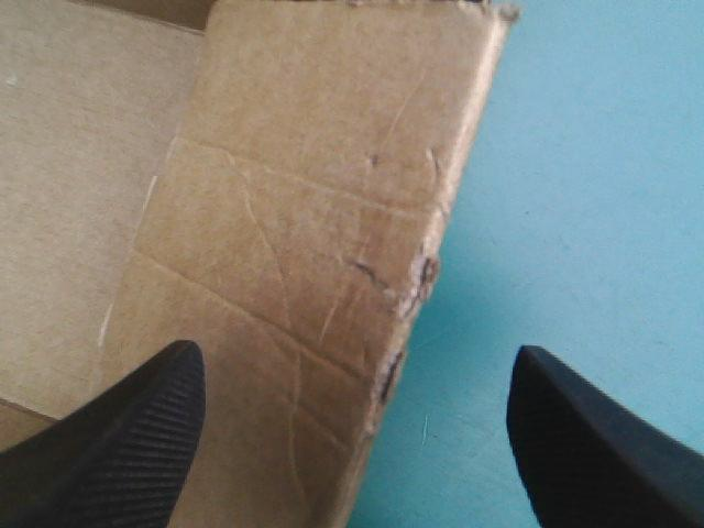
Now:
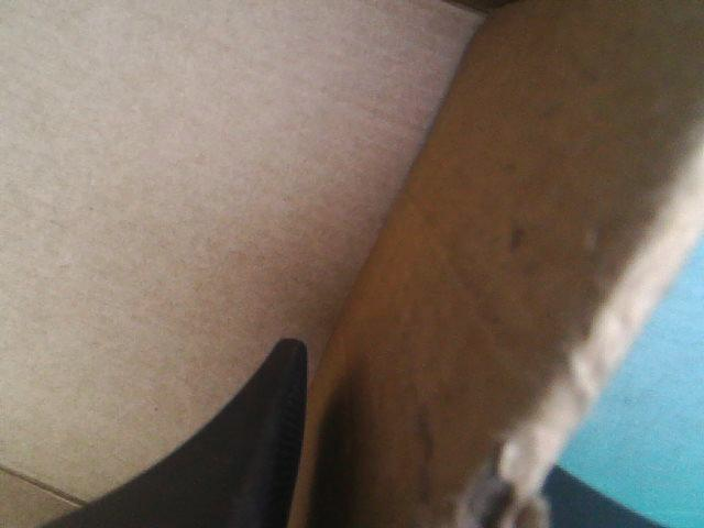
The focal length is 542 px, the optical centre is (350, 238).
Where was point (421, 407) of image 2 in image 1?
on the gripper
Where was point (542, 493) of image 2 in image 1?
on the gripper
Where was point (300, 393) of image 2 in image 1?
on the gripper
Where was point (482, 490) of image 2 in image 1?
on the gripper
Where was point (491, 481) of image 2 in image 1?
on the gripper
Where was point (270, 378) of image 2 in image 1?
on the gripper
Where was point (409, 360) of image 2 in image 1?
on the gripper
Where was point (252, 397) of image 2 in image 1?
on the gripper
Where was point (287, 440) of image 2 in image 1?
on the gripper
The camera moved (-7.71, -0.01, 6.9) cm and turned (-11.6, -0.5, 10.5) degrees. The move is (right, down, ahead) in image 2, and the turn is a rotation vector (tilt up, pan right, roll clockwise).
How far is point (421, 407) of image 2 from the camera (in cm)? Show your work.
In image 1: it moves with the camera, so can't triangulate
Depth by eye ≈ 7.8 cm
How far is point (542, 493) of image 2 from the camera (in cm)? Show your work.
In image 1: it moves with the camera, so can't triangulate
Depth by eye ≈ 6.7 cm
